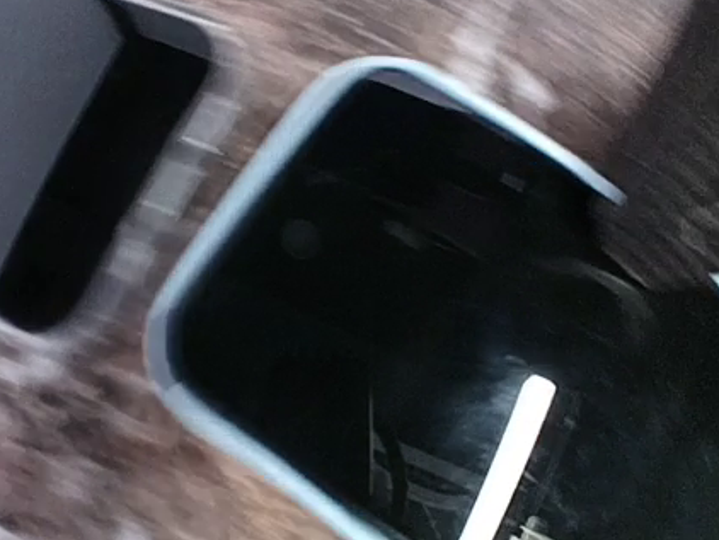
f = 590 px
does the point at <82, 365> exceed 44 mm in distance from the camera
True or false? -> True.
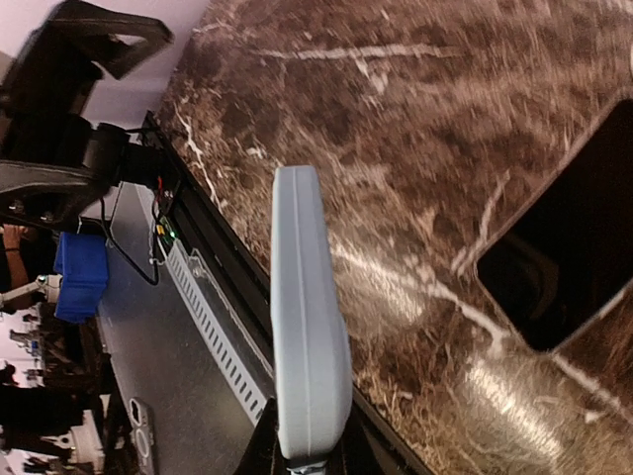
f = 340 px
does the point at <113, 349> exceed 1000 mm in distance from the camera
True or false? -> False.
